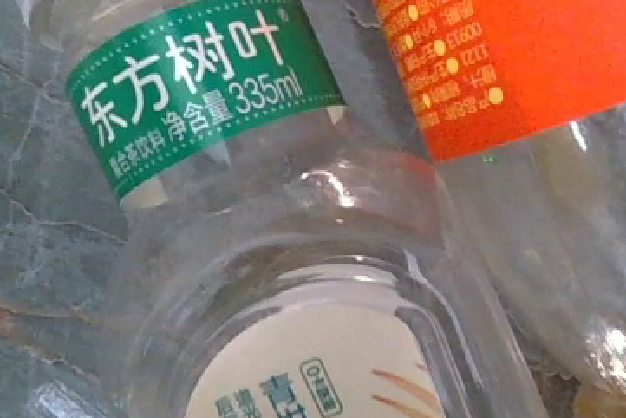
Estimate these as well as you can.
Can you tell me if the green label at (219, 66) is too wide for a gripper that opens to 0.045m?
No.

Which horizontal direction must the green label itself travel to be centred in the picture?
Right.

